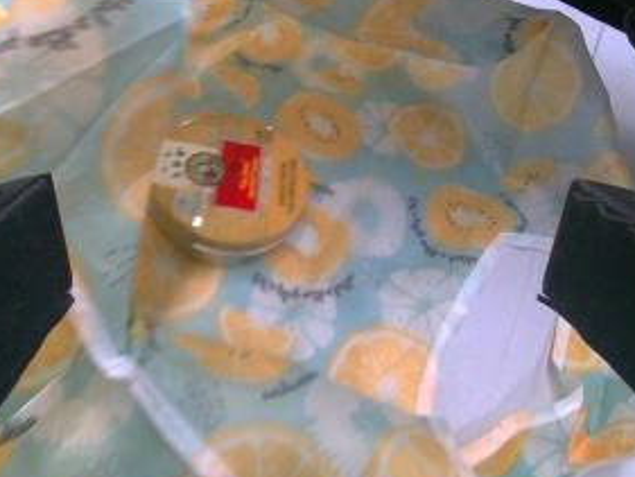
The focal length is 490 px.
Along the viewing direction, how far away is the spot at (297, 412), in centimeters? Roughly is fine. ~16 centimeters.
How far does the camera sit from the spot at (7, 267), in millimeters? ~66 millimeters.
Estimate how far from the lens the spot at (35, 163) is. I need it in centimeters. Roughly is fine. ~15 centimeters.
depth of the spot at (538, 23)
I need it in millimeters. ~241 millimeters.
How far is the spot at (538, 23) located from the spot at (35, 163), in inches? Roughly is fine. ~9 inches.
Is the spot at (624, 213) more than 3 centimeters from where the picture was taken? Yes.
